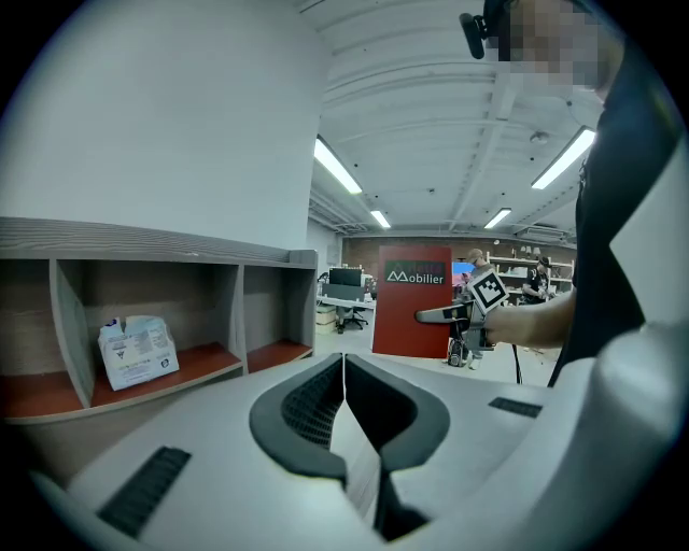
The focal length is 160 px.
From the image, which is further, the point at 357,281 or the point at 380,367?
the point at 357,281

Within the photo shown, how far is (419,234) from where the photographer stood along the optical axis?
167.16 inches

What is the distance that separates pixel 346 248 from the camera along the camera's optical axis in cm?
476.1

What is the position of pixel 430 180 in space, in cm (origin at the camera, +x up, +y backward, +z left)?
(162.7, -237.5, -145.7)

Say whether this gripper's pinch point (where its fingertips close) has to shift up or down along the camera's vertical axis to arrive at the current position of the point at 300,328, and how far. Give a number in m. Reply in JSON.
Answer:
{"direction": "down", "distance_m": 0.135}

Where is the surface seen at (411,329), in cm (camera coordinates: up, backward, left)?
(-12.4, -34.0, -15.0)

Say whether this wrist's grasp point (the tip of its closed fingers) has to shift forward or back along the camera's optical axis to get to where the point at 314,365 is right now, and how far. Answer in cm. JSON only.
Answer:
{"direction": "back", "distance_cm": 2.2}

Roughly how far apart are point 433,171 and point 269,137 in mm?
2628

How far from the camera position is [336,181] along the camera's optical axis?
2.75 meters

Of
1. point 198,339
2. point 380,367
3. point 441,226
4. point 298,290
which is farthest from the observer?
point 441,226

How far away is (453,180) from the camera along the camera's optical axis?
222.5 cm

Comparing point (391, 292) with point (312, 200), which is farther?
point (312, 200)

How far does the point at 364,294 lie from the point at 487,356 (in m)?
2.33

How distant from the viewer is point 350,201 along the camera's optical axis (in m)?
3.56

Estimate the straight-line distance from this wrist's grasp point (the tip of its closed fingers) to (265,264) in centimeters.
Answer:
30.6

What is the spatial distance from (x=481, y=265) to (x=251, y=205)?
8.557 ft

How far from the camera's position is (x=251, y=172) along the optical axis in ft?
1.29

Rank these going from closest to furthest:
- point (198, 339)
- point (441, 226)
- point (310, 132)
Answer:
point (198, 339)
point (310, 132)
point (441, 226)

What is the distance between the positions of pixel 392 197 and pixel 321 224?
207.3 cm

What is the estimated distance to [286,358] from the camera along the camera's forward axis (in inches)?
16.97

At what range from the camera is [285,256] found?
550mm

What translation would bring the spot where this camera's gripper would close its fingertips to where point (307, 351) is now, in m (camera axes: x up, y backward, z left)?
(-0.197, -0.385, 0.131)

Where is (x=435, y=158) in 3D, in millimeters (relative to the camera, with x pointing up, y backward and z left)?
(1634, -1823, -1268)

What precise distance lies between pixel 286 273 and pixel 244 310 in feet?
0.64

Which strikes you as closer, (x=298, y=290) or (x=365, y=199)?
(x=298, y=290)

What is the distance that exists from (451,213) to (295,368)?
4656mm

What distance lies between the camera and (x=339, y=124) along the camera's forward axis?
4.727ft
